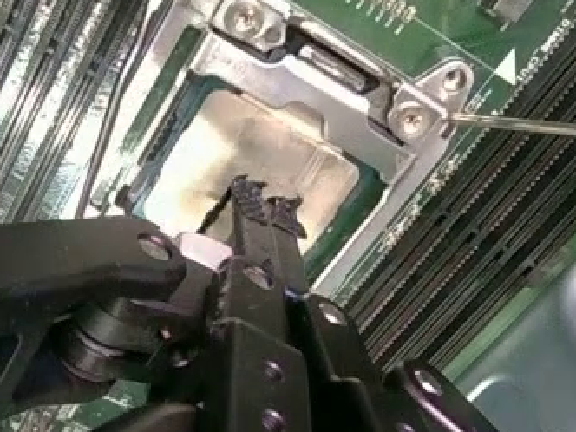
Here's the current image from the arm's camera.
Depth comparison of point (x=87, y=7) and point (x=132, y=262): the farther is point (x=87, y=7).
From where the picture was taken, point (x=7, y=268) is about 85 millimeters away.
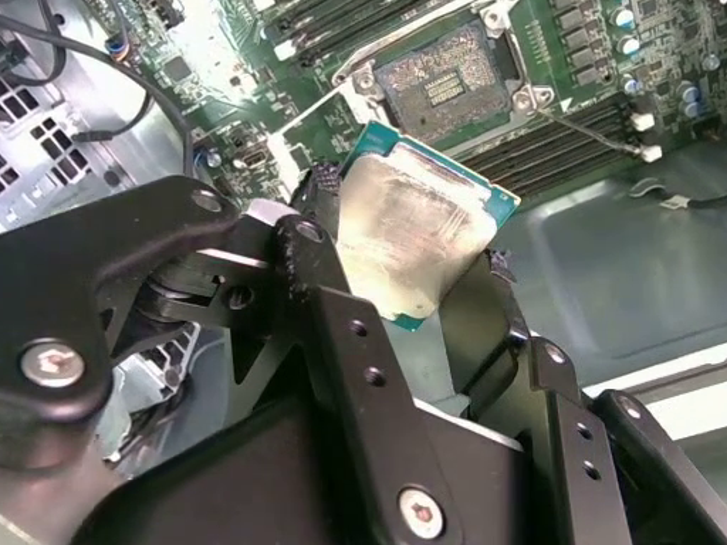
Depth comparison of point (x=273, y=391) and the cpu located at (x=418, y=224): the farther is the cpu located at (x=418, y=224).
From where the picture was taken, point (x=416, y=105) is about 301 millimeters away.
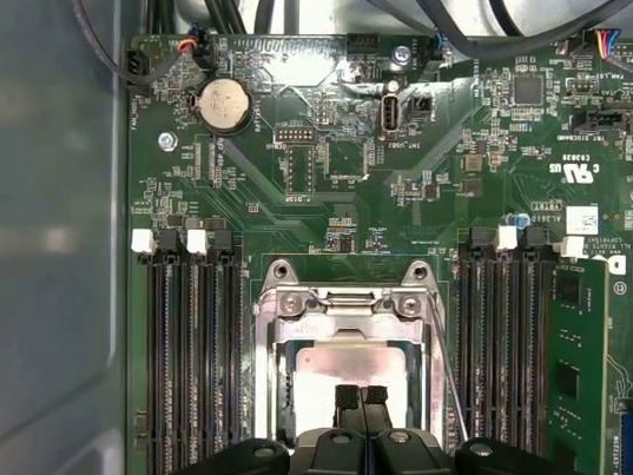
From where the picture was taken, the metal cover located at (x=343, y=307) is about 183 millimeters away.
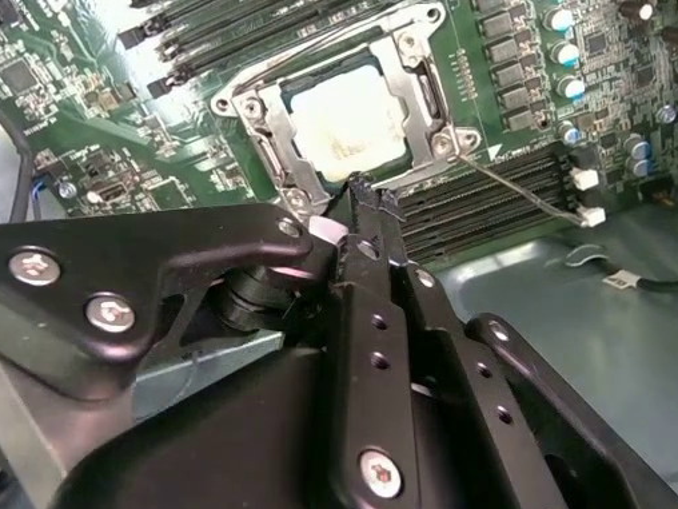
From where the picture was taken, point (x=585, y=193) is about 231 millimeters away.
